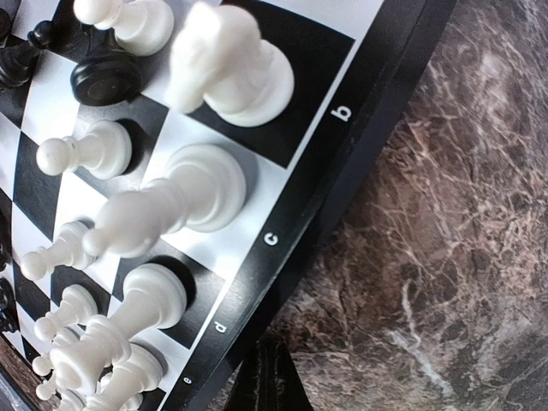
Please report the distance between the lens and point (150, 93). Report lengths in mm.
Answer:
64 millimetres.
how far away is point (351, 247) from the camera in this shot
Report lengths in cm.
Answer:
8.0 centimetres.
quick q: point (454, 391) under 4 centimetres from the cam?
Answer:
No.
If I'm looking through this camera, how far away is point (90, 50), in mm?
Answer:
65 millimetres.
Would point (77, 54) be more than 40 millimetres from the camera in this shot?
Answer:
Yes.
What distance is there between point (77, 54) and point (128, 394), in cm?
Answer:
10.5 centimetres.
